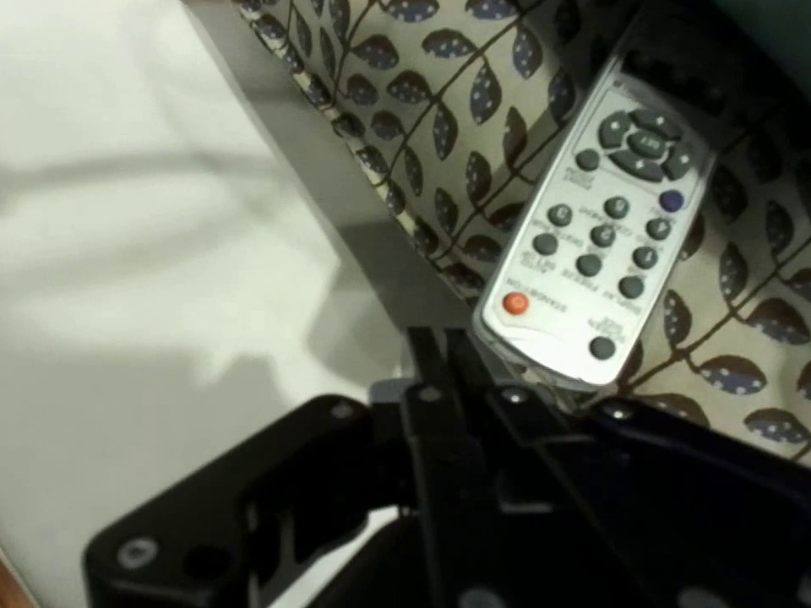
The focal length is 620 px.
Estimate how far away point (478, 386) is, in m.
0.135
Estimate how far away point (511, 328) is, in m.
0.188
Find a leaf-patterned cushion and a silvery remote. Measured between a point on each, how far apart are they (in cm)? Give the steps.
Leaf-patterned cushion: at (443, 81), depth: about 24.1 cm
Silvery remote: at (572, 292), depth: about 18.9 cm
Gap across the image: about 8.8 cm
Depth gap = 24.1 - 18.9 = 5.2 cm
Straight-line distance = sqrt(gap across the image^2 + depth gap^2) = sqrt(8.8^2 + 5.2^2) = 10.2 cm
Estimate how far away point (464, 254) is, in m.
0.255
